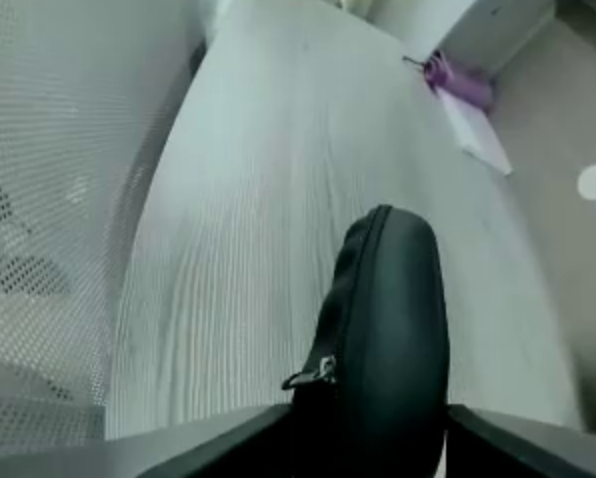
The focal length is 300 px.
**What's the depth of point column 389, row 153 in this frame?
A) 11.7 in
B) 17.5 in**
A

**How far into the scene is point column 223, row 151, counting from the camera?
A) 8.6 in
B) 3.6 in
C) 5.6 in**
A

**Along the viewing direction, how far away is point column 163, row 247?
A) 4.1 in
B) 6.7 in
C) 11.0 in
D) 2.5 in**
B

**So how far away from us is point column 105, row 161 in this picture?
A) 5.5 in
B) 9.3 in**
B

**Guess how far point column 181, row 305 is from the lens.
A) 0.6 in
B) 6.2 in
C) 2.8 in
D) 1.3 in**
B

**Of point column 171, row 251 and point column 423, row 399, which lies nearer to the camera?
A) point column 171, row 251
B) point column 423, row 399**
B

